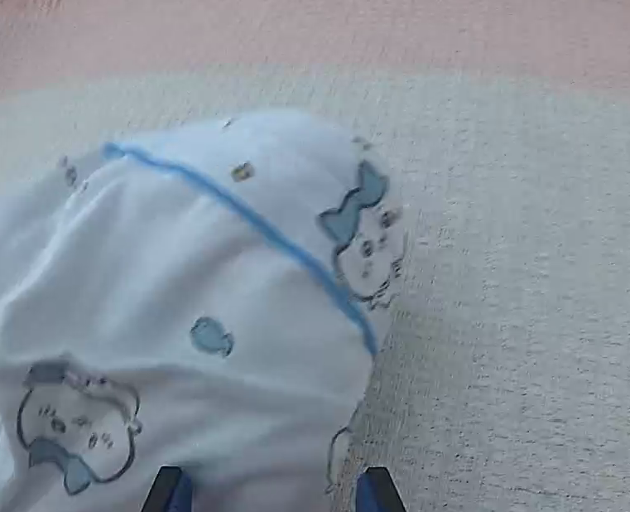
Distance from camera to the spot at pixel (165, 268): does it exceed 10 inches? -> nope
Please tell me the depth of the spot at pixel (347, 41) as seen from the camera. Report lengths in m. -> roughly 0.284 metres
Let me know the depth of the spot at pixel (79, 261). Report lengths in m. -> roughly 0.123 metres
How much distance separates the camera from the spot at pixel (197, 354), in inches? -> roughly 4.6 inches
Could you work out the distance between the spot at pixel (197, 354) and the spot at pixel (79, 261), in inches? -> roughly 1.6 inches
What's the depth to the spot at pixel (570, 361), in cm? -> roughly 15.1 centimetres
